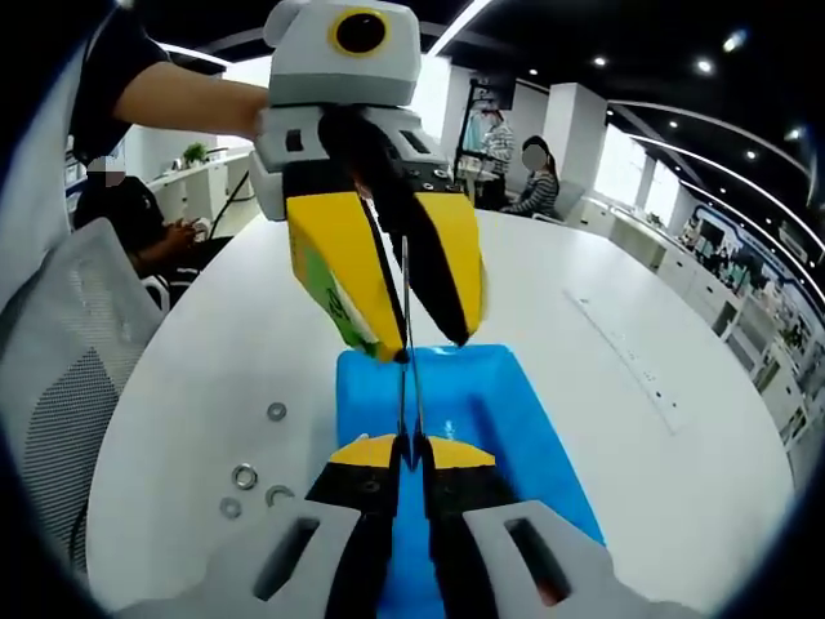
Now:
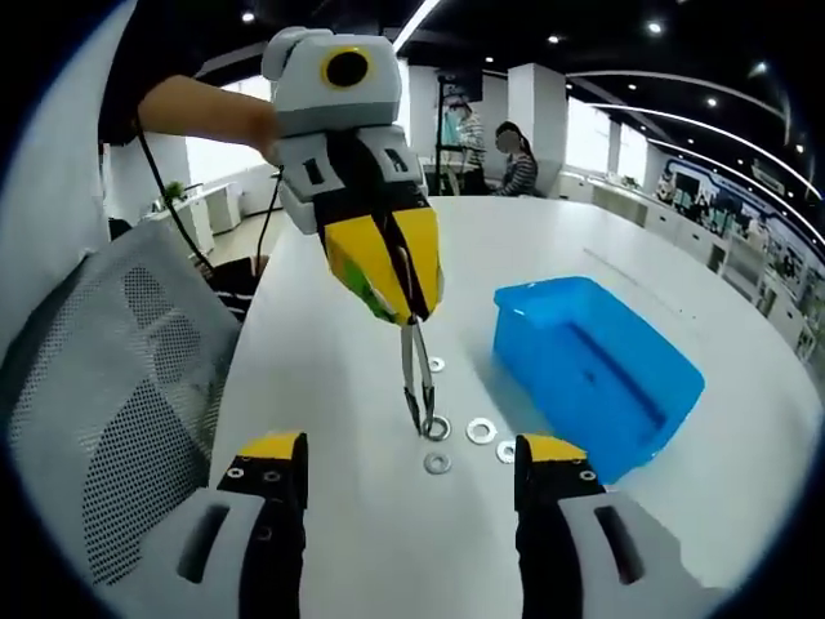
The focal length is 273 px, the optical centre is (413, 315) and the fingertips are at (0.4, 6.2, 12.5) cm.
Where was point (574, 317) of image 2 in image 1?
[480, 393]
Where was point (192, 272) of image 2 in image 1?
[127, 269]
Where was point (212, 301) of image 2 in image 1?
[138, 295]
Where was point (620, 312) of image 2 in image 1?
[526, 396]
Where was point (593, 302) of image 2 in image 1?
[503, 377]
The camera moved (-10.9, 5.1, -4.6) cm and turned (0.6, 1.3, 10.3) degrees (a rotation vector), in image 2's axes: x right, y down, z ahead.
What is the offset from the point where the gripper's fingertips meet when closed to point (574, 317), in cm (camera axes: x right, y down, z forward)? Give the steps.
Same point in image 1: (480, 393)
Lens distortion: too large to triangulate
Depth by eye ~ 25.0 cm
Right of the camera ~ 16.8 cm
Down from the camera ~ 0.3 cm
From the fingertips = (right, down, depth) - fingertips = (16.8, 0.3, 25.0) - (0.4, 6.2, 12.5) = (16.4, -5.9, 12.5) cm
Between the fingers? no
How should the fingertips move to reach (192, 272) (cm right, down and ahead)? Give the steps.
Same point in image 1: (127, 269)
Lens distortion: too large to triangulate
Depth by eye ~ 21.0 cm
Right of the camera ~ -22.8 cm
Down from the camera ~ -4.4 cm
From the fingertips = (right, down, depth) - fingertips = (-22.8, -4.4, 21.0) - (0.4, 6.2, 12.5) = (-23.2, -10.6, 8.5) cm
Between the fingers? no
